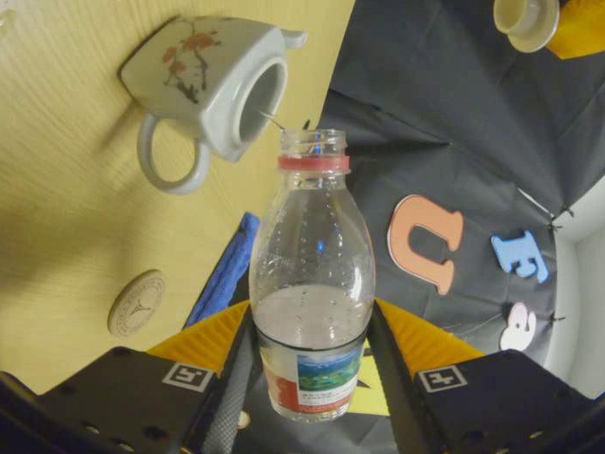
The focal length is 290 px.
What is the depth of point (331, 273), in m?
0.10
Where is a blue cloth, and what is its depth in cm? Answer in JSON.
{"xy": [228, 266], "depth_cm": 46.9}
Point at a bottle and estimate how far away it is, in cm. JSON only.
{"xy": [312, 284], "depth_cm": 10.5}
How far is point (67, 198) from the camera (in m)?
0.11
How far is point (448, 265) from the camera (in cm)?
70.7
